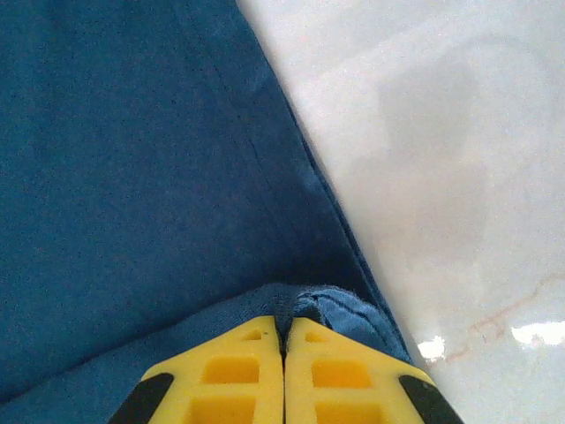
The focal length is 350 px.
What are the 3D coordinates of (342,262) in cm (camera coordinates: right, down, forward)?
(2.5, 2.0, 13.8)

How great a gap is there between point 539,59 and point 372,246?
78mm

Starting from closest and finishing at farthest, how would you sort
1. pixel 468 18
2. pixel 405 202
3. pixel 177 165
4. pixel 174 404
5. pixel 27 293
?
pixel 174 404 → pixel 468 18 → pixel 405 202 → pixel 177 165 → pixel 27 293

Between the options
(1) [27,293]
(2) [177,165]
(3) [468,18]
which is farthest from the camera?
(1) [27,293]

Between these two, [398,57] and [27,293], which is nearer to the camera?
[398,57]

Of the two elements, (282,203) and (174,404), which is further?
(282,203)

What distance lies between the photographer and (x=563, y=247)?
11.1 cm

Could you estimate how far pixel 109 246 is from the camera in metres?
0.172

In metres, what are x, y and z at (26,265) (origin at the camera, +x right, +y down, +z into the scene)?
(-0.137, 0.029, 0.185)

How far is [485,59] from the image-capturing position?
10.5cm

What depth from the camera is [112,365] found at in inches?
7.01

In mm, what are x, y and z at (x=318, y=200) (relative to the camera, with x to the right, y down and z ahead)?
(15, -4, 137)

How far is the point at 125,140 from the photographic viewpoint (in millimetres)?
158

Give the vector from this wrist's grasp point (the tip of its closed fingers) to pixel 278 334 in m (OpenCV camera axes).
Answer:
(-0.002, -0.005, -0.014)

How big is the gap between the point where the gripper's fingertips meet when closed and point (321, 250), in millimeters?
53

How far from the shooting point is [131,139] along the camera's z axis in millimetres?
157

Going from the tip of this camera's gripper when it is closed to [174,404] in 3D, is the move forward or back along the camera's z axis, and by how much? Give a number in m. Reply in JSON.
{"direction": "back", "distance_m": 0.039}

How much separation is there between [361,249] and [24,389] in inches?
8.79

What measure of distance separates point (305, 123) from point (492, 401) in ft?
0.425

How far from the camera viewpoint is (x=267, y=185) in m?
0.144

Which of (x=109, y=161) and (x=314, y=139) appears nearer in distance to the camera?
(x=314, y=139)

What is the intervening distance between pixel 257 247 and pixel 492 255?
0.293ft

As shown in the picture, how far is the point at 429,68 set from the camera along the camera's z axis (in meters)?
0.110

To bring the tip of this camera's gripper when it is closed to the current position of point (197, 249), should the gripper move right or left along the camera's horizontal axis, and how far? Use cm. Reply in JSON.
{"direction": "left", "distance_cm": 4.0}

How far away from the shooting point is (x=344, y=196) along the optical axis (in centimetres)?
13.2

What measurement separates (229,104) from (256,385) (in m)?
0.110
